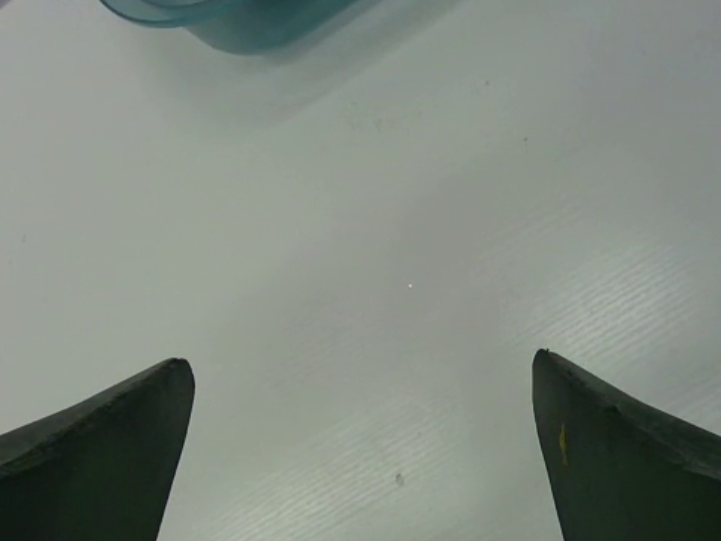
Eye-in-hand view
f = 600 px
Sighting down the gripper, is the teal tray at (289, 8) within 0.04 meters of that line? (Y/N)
N
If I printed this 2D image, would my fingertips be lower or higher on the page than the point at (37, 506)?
higher
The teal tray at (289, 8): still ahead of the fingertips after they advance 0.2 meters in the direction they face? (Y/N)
Y
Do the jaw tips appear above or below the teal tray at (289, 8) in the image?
below
